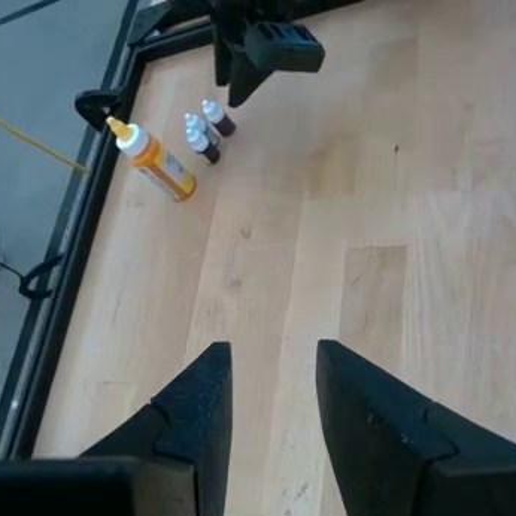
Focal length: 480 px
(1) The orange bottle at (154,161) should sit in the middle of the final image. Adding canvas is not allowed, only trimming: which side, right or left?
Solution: right
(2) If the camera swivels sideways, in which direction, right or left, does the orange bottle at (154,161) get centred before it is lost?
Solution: left
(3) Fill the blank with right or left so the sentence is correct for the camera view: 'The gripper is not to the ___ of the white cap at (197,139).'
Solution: left
